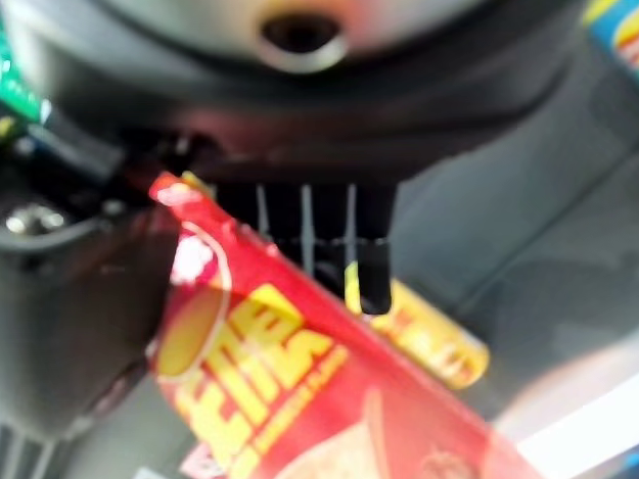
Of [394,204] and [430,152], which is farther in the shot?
[394,204]

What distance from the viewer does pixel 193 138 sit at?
0.063 metres

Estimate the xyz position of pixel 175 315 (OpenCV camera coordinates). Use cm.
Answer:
(-4.0, 2.1, 8.5)

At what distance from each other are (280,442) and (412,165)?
0.237ft

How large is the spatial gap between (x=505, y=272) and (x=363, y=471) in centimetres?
43.6

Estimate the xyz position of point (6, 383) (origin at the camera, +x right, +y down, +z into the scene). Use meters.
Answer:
(-0.070, 0.032, 0.066)

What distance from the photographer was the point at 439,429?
0.068 meters

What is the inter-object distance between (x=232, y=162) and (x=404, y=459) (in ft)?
0.252

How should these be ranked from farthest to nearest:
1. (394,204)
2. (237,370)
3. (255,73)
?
(394,204), (237,370), (255,73)

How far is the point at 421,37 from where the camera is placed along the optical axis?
48 mm

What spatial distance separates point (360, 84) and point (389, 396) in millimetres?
67

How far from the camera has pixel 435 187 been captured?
1.409ft

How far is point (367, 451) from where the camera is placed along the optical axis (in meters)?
0.067

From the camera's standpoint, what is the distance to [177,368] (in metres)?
0.083

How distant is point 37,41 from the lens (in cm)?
4.6

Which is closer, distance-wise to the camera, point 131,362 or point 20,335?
point 20,335

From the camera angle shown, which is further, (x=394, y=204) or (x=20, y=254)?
(x=394, y=204)

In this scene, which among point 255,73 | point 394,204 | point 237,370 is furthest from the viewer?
point 394,204

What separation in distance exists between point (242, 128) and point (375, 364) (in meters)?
0.062

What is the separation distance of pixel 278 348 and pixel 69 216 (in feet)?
0.173

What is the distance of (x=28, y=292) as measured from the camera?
5.9 cm

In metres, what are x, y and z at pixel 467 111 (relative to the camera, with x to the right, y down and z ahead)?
(0.027, -0.024, 0.058)

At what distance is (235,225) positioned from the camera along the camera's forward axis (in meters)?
0.092
